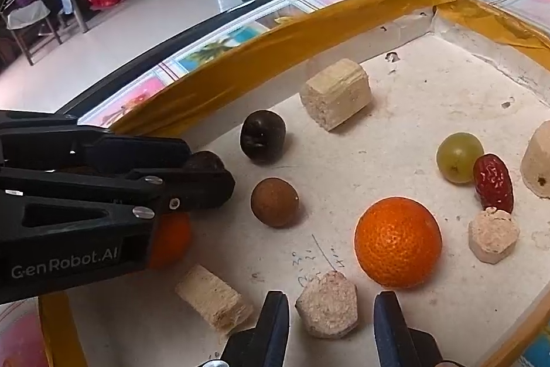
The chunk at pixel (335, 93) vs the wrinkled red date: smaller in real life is the wrinkled red date.
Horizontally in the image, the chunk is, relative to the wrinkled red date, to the left.
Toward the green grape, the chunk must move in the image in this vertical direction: down.
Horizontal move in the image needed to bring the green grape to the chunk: left.
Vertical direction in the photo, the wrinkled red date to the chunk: up.
